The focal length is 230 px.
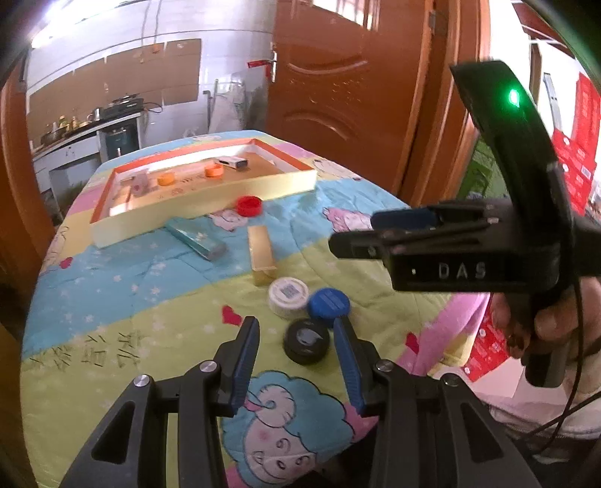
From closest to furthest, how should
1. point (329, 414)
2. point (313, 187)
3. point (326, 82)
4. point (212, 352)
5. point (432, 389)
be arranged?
point (432, 389)
point (329, 414)
point (212, 352)
point (313, 187)
point (326, 82)

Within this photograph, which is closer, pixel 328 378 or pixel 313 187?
pixel 328 378

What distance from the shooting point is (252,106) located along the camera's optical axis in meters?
1.47

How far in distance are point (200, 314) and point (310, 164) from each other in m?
0.36

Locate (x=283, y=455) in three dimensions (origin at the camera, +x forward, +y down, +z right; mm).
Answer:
(91, 104, -8)

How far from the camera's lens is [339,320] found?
0.11 metres

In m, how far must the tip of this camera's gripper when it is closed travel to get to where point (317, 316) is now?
0.03

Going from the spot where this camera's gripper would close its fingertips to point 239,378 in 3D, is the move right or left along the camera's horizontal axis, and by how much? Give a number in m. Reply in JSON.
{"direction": "left", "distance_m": 0.022}

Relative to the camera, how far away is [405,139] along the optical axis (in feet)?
1.71

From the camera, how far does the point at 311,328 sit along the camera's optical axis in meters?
0.14

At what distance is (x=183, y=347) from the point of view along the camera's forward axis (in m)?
0.13

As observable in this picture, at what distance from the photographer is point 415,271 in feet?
0.28

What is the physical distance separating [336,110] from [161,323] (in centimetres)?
81.8

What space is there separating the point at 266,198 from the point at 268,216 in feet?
0.14

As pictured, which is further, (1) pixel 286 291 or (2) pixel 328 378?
(1) pixel 286 291

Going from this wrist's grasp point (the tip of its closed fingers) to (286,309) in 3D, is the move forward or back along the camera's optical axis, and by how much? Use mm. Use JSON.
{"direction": "forward", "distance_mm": 24}

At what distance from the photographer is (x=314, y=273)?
0.646 feet

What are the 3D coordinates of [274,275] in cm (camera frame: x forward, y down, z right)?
(17.9, 1.0, -1.9)

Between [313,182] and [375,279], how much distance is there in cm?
17.5

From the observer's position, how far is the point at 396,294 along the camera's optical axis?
186mm

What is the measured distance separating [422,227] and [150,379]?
0.649ft

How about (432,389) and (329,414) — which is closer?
(432,389)

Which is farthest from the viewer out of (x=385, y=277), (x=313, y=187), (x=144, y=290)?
(x=313, y=187)

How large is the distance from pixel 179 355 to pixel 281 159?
33.8 centimetres

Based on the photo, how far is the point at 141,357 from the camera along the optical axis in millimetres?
119

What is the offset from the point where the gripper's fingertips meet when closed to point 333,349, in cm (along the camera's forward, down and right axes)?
(1.3, 2.3, 2.3)

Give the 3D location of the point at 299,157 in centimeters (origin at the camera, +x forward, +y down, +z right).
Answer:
(45.6, -22.3, 0.2)
